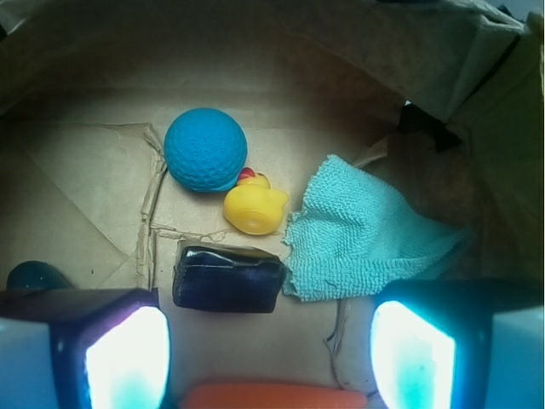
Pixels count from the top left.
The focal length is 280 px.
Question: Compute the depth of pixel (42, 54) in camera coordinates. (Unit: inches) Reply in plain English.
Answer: It's 4.4 inches away.

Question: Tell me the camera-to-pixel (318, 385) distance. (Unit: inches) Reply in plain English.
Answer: About 5.7 inches.

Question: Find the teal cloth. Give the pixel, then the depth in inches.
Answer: (357, 230), 5.6 inches

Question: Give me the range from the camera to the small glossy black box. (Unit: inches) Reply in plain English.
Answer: I'd say 4.5 inches.

